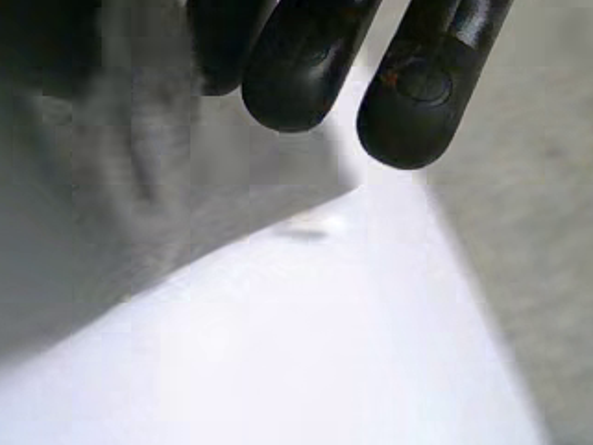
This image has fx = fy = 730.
(1) Measure how much further back the surface at (x=436, y=312) is relative to the surface at (x=302, y=333).
Solution: Approx. 0.192m
(2) Measure how much further back the surface at (x=532, y=156) is relative to the surface at (x=344, y=399).
Solution: Approx. 0.254m
(3) Measure how much further back the surface at (x=457, y=239) is relative to the surface at (x=414, y=335).
Solution: Approx. 0.173m
(4) What depth does the camera see the surface at (x=438, y=412) at?
Solution: Approx. 0.487m
(5) Give me the direct distance from the surface at (x=414, y=335) to the surface at (x=344, y=399).
Solution: Approx. 0.132m
